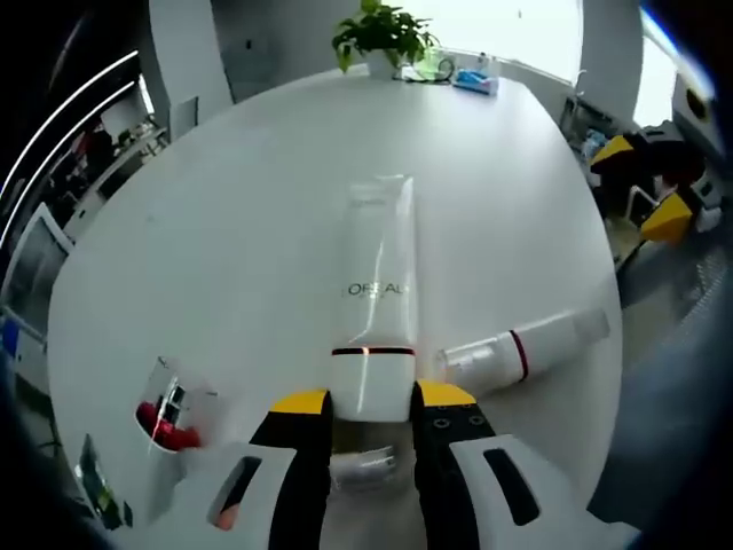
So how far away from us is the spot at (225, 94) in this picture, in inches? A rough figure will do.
Approximately 72 inches.
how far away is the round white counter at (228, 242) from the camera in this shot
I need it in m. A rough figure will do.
The camera is 0.20 meters from the round white counter at (228, 242).
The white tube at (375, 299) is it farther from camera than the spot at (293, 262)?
nope
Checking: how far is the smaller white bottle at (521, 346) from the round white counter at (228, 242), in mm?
Looks like 242 millimeters.
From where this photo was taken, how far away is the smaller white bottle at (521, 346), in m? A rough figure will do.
About 0.10 meters.
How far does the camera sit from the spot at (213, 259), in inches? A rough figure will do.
Approximately 7 inches.
